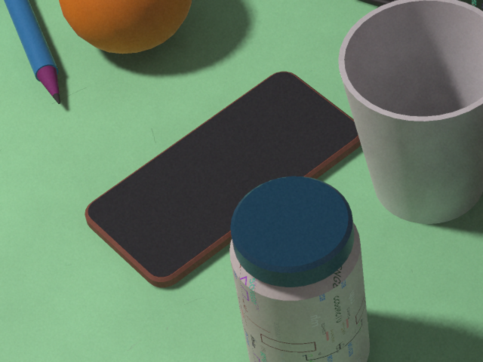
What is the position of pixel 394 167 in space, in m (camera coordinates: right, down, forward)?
(0.078, -0.007, 0.875)

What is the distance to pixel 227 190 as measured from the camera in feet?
3.061

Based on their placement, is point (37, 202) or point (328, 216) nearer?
point (328, 216)

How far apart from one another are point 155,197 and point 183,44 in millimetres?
124

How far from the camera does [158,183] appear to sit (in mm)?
941

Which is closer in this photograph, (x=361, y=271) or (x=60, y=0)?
(x=361, y=271)

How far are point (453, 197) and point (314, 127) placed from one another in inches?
3.92

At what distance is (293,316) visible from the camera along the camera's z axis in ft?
2.596

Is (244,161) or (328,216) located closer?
(328,216)

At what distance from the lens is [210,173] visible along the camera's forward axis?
94.2 centimetres

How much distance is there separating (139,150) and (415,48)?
0.171 metres

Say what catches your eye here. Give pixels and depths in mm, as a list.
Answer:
- phone [215,175]: 941 mm

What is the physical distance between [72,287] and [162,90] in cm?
14.4

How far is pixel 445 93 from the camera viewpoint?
0.922 meters

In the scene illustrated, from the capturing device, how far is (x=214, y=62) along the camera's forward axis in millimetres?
1006

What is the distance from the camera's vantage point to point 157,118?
0.983 m

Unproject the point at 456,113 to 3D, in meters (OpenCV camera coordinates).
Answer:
(0.104, -0.033, 0.832)

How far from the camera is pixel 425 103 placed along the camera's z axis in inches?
36.61
